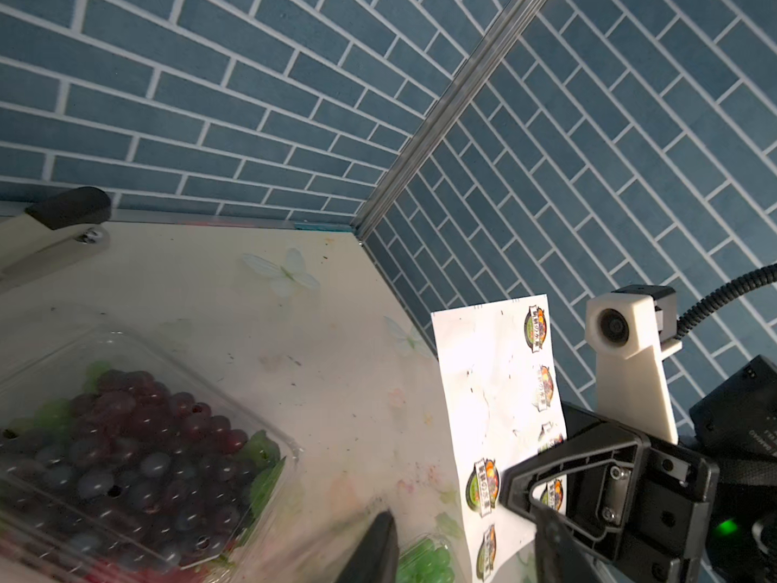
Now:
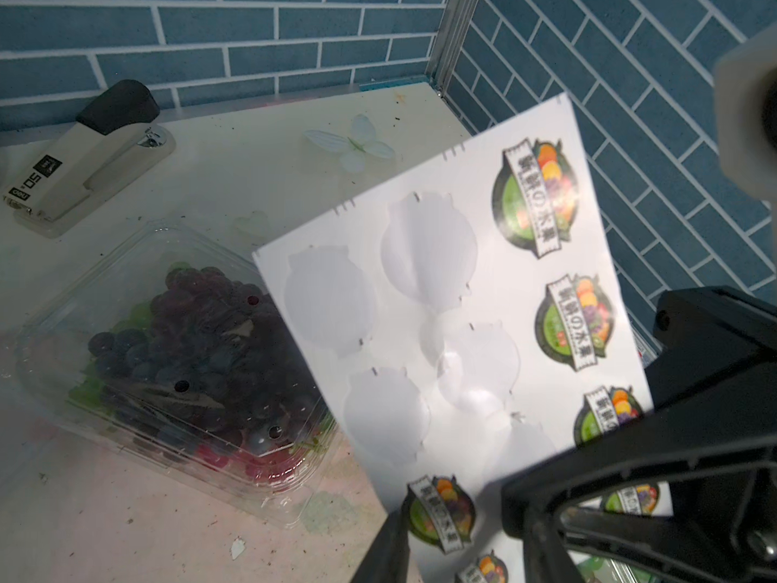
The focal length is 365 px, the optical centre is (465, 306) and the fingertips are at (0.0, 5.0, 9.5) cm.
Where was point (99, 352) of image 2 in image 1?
out of view
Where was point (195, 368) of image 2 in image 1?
[119, 473]
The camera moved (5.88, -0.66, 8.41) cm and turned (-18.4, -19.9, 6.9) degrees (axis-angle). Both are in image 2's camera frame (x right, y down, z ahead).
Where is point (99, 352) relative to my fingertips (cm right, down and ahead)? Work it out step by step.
Match in image 1: out of view, so can't triangulate
Depth ≈ 22.9 cm
Right of the camera ≈ -23.0 cm
Down from the camera ≈ 2.6 cm
From the fingertips = (right, down, depth) − fingertips = (-23.0, 2.6, 22.9) − (0.0, 5.0, 9.5) = (-23.0, -2.4, 13.4) cm
If I closed now, would that point be between the fingertips? no
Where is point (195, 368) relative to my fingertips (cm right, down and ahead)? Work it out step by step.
Match in image 1: (119, 473)
Lens distortion: small
With the camera's turn undone = (119, 473) rotated by (18.4, 19.9, -6.9) degrees = (332, 349)
Shift in x = 332 − 195 = 137 px
Pixels from centre = 332 − 465 = -133 px
Depth = (focal length × move right − pixels from centre × move ahead) / shift = (365 × 5.88 − (-133) × 8.41) / 137 = (2146.2 − (-1118.53)) / 137 = 3264.73 / 137 = 23.8 cm
Right of the camera ≈ -17.5 cm
Down from the camera ≈ 3.7 cm
From the fingertips = (right, down, depth) − fingertips = (-17.5, 3.7, 23.8) − (0.0, 5.0, 9.5) = (-17.5, -1.3, 14.3) cm
If I closed now, would that point be between the fingertips? no
